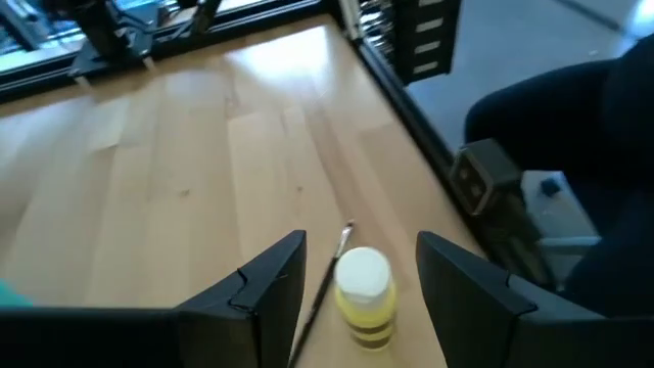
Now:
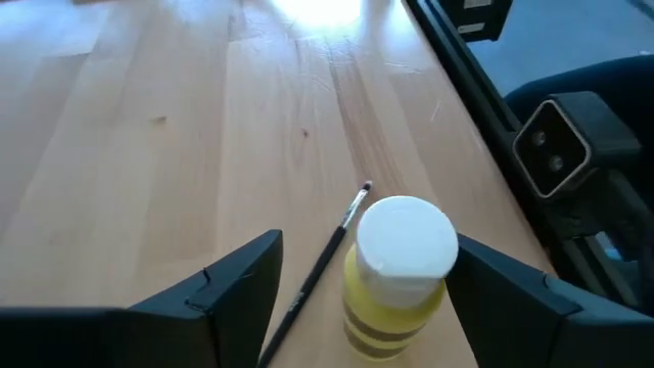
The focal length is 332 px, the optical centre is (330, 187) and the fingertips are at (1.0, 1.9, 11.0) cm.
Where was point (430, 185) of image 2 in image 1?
[396, 215]
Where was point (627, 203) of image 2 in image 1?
[519, 215]
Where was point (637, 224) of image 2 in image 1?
[527, 229]
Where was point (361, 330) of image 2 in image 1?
[356, 330]
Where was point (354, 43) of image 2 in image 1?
[327, 109]
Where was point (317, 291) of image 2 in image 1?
[323, 308]
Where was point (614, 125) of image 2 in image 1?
[504, 162]
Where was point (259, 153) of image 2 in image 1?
[265, 209]
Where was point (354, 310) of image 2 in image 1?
[347, 317]
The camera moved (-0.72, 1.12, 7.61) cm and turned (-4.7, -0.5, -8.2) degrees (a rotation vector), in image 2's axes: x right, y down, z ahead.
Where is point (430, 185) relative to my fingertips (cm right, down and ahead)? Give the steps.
In image 1: (396, 215)
Lens distortion: small
Without the rotation = (396, 215) rotated by (4.7, 0.5, 8.2) degrees = (396, 197)
Shift in x = 396 - 430 = -34 px
Pixels from centre = 396 - 330 = 66 px
Depth = (focal length × move right - pixels from centre × move ahead) / shift = (332 × (-0.72) - 66 × 7.61) / (-34) = (-239.04 - 502.26) / (-34) = -741.3 / (-34) = 21.8 cm
Right of the camera = (x - centre x) × depth / focal length = (430 - 330) × 21.8 / 332 = 6.6 cm
Down from the camera = (y - centre y) × depth / focal length = (185 - 187) × 21.8 / 332 = -0.1 cm
Offset = (right, down, depth) - fingertips = (6.6, -0.1, 21.8) - (1.0, 1.9, 11.0) = (5.6, -2.0, 10.8) cm
Is that point where the fingertips would close? no
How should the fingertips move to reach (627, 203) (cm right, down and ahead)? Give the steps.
In image 1: (519, 215)
Lens distortion: small
Without the rotation = (519, 215) rotated by (4.7, 0.5, 8.2) degrees = (518, 215)
Shift in x = 518 - 627 = -109 px
Pixels from centre = 518 - 330 = 188 px
Depth = (focal length × move right - pixels from centre × move ahead) / shift = (332 × (-0.72) - 188 × 7.61) / (-109) = (-239.04 - 1430.68) / (-109) = -1669.72 / (-109) = 15.3 cm
Right of the camera ≈ 13.9 cm
Down from the camera ≈ 0.8 cm
Offset = (right, down, depth) - fingertips = (13.9, 0.8, 15.3) - (1.0, 1.9, 11.0) = (12.9, -1.1, 4.3) cm
Is that point where the fingertips would close? no
